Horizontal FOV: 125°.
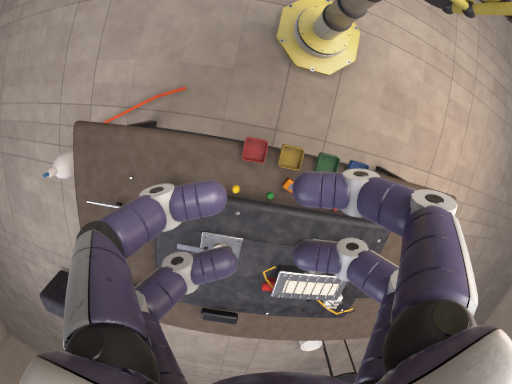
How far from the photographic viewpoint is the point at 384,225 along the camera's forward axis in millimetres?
123

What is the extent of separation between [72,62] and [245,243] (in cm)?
193.2

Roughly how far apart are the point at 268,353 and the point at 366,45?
337.4cm

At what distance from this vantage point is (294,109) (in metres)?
1.51

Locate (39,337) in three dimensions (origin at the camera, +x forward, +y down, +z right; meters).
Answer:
(2.753, 3.071, -4.570)

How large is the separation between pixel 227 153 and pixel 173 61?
3.377ft

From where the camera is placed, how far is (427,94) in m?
1.45

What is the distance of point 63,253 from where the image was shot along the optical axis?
191.2cm

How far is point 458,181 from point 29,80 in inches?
166.47

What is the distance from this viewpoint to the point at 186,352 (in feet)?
8.16

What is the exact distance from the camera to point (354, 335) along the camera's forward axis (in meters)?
1.26

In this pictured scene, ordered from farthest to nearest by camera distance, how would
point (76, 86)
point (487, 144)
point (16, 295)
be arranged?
point (16, 295) > point (487, 144) > point (76, 86)

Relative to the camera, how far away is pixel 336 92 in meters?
1.47

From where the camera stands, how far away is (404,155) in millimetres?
1639

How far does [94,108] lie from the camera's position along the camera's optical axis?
4.714 feet

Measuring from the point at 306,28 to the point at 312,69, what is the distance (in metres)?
0.28

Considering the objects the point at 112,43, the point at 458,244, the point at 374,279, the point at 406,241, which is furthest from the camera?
the point at 112,43

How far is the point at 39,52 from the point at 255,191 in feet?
7.59

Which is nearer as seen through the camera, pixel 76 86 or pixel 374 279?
pixel 374 279

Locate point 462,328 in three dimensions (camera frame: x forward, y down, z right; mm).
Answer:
(35, 34, 52)

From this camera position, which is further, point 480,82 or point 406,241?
point 480,82

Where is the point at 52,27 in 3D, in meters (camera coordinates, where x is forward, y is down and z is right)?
(1.124, -1.425, -1.763)
